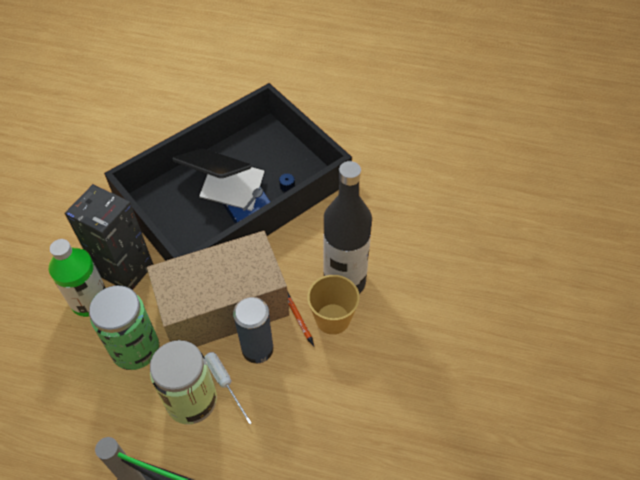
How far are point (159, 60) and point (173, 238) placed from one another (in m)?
0.501

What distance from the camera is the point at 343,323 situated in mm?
1107

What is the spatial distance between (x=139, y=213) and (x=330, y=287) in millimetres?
363

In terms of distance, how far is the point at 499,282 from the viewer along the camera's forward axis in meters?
1.206

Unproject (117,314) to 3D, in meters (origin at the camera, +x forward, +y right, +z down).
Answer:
(1.009, -0.299, 0.110)

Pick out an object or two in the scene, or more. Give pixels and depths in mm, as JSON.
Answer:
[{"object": "pen", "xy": [300, 320], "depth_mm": 1153}, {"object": "jar", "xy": [183, 382], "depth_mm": 953}]

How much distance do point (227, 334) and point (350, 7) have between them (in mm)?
909

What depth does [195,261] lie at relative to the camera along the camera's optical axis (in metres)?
1.116

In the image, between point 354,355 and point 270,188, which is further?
point 270,188

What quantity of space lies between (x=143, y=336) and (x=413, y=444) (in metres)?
0.446

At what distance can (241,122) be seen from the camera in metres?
1.400

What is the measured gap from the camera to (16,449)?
1041 millimetres

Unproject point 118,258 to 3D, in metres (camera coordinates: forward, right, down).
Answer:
(1.116, -0.329, 0.030)

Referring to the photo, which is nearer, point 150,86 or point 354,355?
point 354,355

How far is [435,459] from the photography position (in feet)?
3.379

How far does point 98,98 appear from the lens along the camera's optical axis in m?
1.474

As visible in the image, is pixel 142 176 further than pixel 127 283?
Yes

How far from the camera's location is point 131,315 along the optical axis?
1007mm
